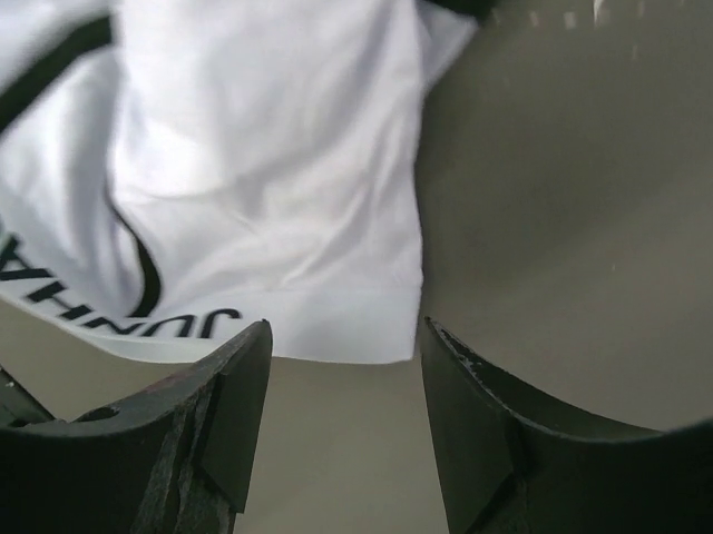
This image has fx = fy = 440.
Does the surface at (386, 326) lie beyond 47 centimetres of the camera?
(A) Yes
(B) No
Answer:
B
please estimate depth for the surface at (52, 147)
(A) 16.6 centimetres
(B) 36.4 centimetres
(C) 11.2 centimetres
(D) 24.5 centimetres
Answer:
A
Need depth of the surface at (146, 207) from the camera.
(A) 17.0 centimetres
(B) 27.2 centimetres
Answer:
A
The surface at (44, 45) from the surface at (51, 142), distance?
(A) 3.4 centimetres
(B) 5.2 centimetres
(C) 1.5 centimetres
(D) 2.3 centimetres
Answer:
A
